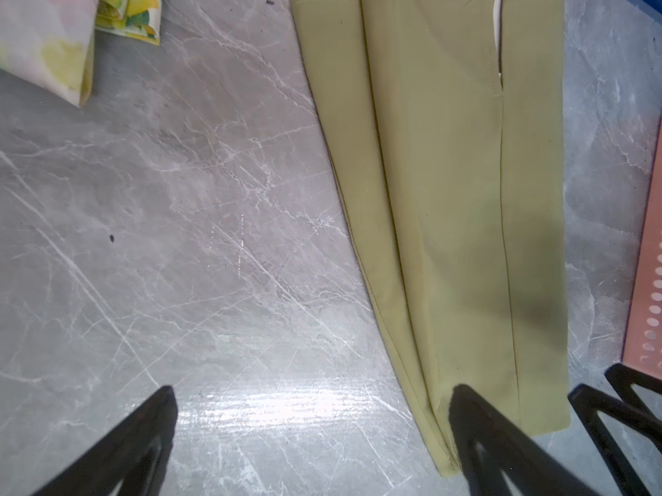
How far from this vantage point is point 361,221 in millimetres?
228

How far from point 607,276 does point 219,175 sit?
0.46 meters

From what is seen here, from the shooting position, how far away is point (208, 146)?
18.1 centimetres

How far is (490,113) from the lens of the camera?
272 mm

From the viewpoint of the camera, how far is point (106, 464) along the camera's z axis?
0.06 meters

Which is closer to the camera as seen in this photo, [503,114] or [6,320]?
[6,320]

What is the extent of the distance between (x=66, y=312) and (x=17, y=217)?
57mm

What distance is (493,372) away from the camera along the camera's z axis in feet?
0.96

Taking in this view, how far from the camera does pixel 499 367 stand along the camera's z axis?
0.971ft

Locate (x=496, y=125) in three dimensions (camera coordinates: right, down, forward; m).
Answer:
(0.159, -0.111, 0.276)

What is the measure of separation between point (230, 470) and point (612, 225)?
47.7cm

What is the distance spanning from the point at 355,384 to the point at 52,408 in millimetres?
203

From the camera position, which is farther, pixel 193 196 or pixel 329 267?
pixel 329 267

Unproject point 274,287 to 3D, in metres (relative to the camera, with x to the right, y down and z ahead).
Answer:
(-0.043, 0.027, 0.205)

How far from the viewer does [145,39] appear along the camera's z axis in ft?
0.53

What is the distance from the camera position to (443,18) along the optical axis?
0.24m

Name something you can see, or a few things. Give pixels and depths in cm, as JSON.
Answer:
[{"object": "lemon-print skirt", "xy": [130, 20], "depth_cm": 14.9}]

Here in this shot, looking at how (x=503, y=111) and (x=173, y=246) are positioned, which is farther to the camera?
(x=503, y=111)
